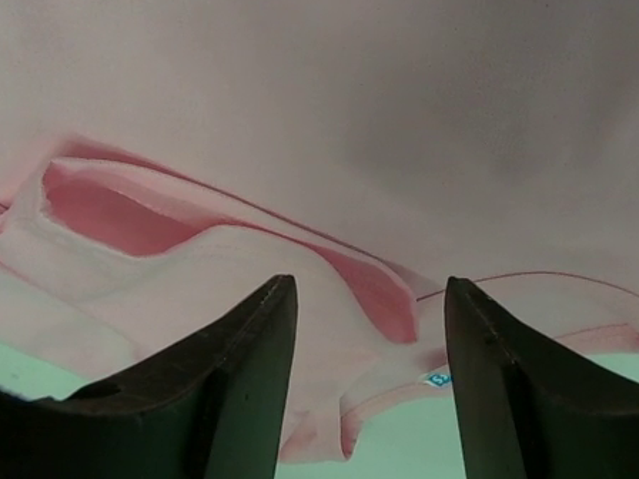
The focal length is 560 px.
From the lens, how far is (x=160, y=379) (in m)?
0.082

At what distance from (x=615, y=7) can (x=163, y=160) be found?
135 mm

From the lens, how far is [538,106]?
0.154 m

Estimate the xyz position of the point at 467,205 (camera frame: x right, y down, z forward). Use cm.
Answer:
(5.0, -1.1, 18.5)

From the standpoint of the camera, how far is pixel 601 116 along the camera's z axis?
0.155m

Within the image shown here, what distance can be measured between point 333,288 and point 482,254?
5.8cm

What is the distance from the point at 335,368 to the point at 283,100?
0.142 meters

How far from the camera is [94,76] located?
0.157m

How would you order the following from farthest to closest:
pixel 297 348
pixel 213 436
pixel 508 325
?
1. pixel 297 348
2. pixel 508 325
3. pixel 213 436

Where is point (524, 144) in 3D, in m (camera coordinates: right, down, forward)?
(0.062, -0.029, 0.164)

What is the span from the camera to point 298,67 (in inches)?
5.92

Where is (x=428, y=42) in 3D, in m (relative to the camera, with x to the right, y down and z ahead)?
(0.028, -0.051, 0.141)

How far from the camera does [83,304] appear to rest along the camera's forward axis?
23.5 centimetres

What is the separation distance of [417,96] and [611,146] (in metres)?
0.063

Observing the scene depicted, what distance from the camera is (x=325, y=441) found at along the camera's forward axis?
11.91 inches

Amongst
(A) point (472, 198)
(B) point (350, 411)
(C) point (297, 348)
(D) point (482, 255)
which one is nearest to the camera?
(A) point (472, 198)

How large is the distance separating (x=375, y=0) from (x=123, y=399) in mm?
107

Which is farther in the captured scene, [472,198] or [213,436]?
[472,198]

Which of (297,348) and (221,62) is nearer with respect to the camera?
(221,62)

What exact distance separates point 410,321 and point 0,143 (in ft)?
0.487

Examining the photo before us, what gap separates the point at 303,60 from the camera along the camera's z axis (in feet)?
0.487

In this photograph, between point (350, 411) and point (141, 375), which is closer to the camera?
point (141, 375)

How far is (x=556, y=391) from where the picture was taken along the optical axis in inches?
2.75
